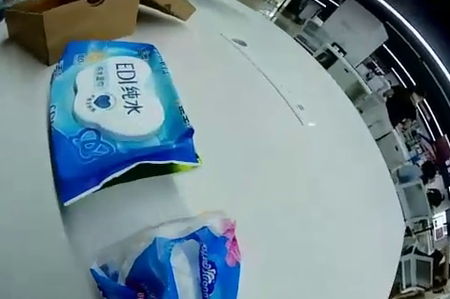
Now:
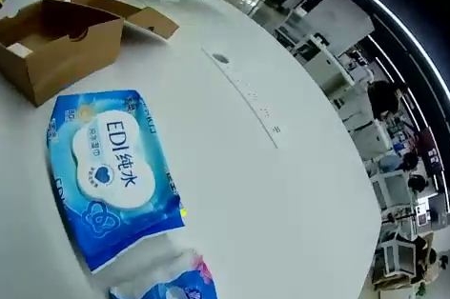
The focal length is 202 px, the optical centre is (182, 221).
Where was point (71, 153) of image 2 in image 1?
[73, 86]
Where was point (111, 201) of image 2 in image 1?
[107, 126]
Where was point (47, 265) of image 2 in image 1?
[23, 210]
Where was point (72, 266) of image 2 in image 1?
[51, 213]
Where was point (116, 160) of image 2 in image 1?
[121, 91]
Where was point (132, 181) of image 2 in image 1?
[136, 110]
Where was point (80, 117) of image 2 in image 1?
[89, 61]
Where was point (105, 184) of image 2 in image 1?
[104, 109]
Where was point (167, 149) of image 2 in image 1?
[182, 102]
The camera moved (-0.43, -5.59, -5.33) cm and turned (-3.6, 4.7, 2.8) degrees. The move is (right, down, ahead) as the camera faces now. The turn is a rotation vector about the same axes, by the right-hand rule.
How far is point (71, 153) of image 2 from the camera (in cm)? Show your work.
Match in image 1: (73, 86)
Lens distortion: too large to triangulate
Depth by eye ≈ 16.6 cm
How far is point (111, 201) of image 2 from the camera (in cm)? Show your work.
Match in image 1: (107, 126)
Lens distortion: too large to triangulate
Depth by eye ≈ 17.1 cm
